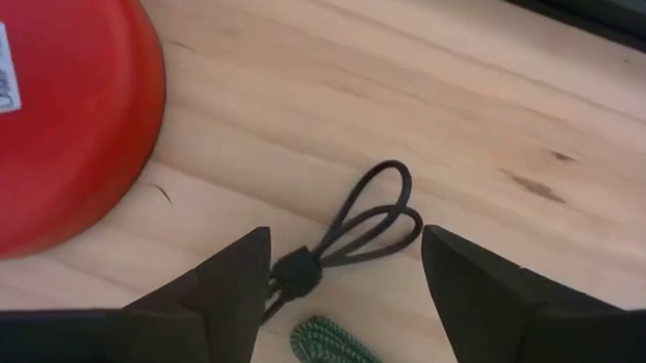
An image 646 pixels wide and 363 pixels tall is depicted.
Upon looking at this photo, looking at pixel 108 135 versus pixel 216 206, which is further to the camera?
pixel 216 206

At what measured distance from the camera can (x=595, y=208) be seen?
0.16 m

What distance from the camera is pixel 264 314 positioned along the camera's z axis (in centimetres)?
14.7

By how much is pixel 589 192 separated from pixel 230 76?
18.1cm

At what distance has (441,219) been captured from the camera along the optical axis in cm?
15.8

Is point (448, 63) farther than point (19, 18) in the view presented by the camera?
Yes

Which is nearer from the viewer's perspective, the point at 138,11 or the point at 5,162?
the point at 5,162

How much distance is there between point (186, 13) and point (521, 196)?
18.1 centimetres

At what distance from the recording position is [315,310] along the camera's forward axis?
0.494 feet

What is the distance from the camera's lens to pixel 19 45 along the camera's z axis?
0.406 ft

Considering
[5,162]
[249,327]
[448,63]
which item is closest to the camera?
[249,327]

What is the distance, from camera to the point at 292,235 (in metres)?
0.15

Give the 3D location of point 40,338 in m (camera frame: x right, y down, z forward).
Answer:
(-0.029, 0.016, 0.034)

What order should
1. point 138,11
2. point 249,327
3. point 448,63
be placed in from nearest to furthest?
point 249,327
point 138,11
point 448,63

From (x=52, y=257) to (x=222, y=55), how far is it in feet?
0.38

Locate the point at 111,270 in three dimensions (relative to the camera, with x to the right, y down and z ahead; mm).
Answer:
(-93, 39, 146)

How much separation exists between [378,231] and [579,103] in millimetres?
120

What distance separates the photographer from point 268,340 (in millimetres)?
148

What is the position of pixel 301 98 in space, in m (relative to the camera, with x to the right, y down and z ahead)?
(-0.010, -0.039, 0.158)

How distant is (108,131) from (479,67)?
16.7 cm

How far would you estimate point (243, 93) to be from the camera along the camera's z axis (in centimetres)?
15.6

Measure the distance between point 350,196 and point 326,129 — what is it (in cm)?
3.3

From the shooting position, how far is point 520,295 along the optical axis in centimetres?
6.4
